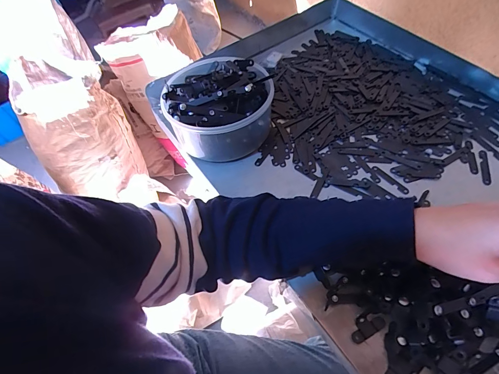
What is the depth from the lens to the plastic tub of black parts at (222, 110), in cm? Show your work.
Opposite edges: (160, 100), (273, 100)
True size across the view ≈ 15.8 cm
Apparent size = 273 - 160 = 113 px
Focal length ≈ 310 px
Depth = focal length × true size / apparent size = 310 × 15.8 / 113 = 43.3 cm
